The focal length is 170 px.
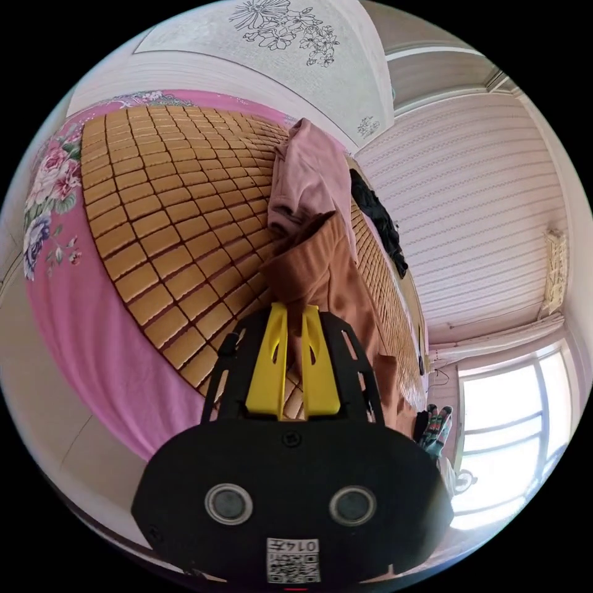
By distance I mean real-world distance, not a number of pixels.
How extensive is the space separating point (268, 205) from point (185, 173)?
0.432 ft

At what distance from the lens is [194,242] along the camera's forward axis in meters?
0.15

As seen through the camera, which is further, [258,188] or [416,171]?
[416,171]

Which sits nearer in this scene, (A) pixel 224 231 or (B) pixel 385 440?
(B) pixel 385 440

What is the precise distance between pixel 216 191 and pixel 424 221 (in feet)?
6.11

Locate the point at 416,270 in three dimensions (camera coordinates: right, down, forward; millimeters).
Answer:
(1297, -360, 1631)

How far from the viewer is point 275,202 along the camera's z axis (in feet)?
0.73

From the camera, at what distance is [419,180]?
3.660 feet

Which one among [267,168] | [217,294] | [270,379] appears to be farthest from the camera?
[267,168]

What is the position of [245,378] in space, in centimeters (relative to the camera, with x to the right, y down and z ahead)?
(-2.3, 3.3, 7.0)

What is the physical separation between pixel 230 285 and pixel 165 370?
0.10 metres

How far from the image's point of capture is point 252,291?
19.3 centimetres

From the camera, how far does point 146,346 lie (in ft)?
0.35

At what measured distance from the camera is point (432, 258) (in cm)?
146.3

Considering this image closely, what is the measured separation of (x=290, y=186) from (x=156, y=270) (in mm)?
216

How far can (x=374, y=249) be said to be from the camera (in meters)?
0.65

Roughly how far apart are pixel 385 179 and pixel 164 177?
1.81 metres

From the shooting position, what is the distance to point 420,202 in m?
1.23

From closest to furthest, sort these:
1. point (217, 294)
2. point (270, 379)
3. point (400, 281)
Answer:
point (270, 379) → point (217, 294) → point (400, 281)

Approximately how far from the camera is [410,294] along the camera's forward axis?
122.6 centimetres

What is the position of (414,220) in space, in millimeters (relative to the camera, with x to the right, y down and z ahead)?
(1137, -802, 1361)

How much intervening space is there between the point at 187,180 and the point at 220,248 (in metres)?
0.10

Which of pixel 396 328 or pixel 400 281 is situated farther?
pixel 400 281
